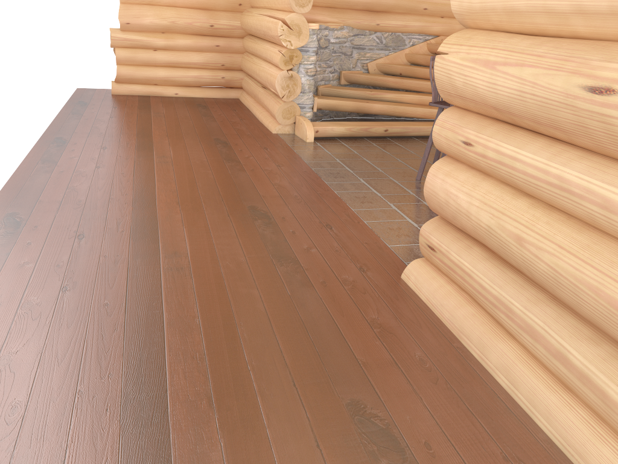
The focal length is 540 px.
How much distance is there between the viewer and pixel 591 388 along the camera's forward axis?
222 centimetres

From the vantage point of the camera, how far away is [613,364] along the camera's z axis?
2.17 metres

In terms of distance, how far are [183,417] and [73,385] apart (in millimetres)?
562

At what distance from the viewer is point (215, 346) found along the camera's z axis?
2.81 m

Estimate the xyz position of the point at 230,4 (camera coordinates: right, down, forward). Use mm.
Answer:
(-1420, -4127, 9721)

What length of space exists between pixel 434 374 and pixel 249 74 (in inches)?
311

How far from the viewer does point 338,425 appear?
7.67 feet

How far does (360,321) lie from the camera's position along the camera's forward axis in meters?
3.14

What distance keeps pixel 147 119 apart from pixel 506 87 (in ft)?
20.9

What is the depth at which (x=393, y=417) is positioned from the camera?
2.40m

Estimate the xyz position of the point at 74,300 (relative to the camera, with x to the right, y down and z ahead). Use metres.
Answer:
(-1.37, 0.40, 3.13)

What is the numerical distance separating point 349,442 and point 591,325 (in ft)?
3.88

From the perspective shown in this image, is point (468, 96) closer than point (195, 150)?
Yes

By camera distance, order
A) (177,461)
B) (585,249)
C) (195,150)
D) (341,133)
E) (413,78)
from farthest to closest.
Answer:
(413,78) → (341,133) → (195,150) → (585,249) → (177,461)

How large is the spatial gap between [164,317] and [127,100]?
725 centimetres

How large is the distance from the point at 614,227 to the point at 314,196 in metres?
3.30

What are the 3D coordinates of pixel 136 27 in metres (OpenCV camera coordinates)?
(-3.03, -3.59, 9.40)

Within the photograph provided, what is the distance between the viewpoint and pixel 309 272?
3.69 metres

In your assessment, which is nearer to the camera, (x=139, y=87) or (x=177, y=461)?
(x=177, y=461)

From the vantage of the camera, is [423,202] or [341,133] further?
[341,133]

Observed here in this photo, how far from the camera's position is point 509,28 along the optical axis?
286 centimetres

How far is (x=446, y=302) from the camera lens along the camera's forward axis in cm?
323

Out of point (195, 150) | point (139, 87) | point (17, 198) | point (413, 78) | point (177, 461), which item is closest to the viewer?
point (177, 461)
